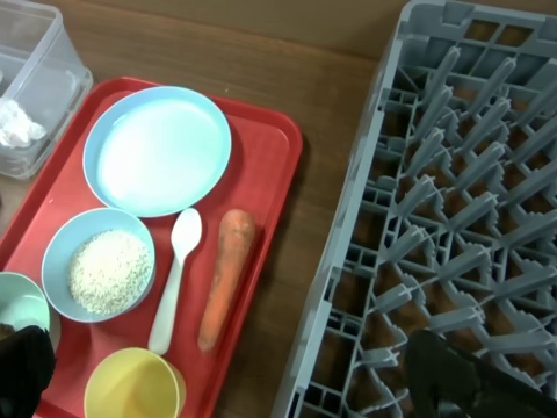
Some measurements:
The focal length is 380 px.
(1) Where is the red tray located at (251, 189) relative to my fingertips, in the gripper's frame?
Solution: Right: 1.1 inches, then down: 3.7 inches, then forward: 13.4 inches.
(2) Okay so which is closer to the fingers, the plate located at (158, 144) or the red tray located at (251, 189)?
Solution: The red tray.
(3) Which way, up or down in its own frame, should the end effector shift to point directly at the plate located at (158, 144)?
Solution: Down.
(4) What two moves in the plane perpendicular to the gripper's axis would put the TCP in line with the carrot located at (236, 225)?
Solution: Right: 0.3 inches, then down: 4.2 inches.
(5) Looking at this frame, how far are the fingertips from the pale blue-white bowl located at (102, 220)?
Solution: Around 13.6 inches.
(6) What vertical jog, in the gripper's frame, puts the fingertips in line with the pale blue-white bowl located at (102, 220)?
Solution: Down: 4.4 inches.
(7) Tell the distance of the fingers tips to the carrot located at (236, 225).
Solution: Around 11.6 inches.
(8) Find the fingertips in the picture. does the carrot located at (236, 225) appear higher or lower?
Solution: Higher.
